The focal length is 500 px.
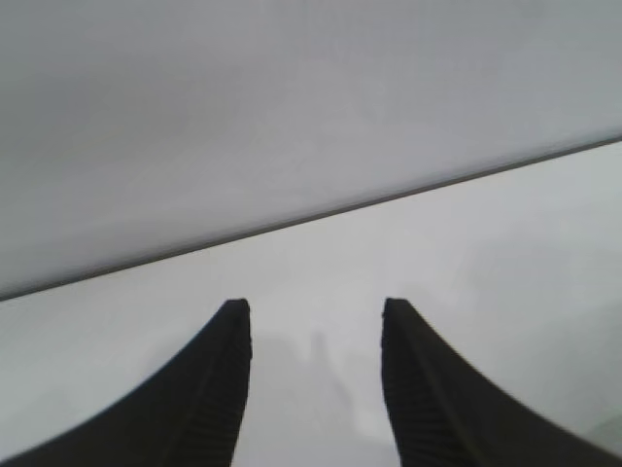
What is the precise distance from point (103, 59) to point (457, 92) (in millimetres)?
159

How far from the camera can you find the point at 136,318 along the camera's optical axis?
28.0 cm

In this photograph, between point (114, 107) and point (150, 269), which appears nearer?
point (114, 107)

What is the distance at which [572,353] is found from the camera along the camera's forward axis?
0.275 meters

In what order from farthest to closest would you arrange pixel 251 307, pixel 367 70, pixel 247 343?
pixel 251 307 > pixel 367 70 > pixel 247 343

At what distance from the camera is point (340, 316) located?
0.281 m

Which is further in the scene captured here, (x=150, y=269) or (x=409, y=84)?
(x=150, y=269)

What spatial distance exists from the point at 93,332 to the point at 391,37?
217 millimetres

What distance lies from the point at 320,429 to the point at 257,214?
125 millimetres

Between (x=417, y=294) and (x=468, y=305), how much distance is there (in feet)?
0.096

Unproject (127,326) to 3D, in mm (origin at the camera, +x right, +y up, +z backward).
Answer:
(-105, -58, -279)

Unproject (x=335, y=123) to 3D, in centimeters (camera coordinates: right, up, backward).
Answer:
(0.9, 4.7, -24.1)

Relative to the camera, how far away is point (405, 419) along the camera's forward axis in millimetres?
100

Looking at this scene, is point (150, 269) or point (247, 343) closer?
point (247, 343)

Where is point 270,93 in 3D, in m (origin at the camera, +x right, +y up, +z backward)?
(-0.019, 0.053, -0.209)

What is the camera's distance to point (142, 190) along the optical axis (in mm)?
249

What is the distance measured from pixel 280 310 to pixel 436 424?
0.209 m

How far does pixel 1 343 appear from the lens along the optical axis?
275 mm

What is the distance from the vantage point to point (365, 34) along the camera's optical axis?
0.632 ft

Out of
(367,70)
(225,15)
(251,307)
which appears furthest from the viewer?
(251,307)

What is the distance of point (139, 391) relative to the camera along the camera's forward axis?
0.080 meters

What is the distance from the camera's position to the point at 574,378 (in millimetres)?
270

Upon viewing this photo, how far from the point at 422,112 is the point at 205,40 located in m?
0.120
